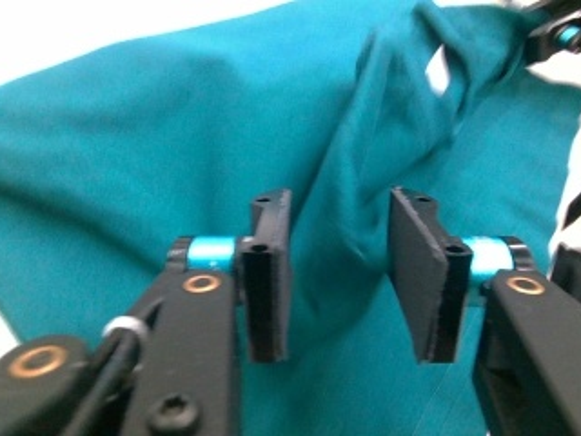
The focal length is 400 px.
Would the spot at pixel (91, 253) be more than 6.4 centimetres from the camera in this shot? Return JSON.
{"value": true}
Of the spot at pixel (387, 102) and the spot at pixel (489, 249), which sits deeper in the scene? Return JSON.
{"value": "spot at pixel (387, 102)"}
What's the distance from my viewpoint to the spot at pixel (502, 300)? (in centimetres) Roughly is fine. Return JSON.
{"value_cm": 6}
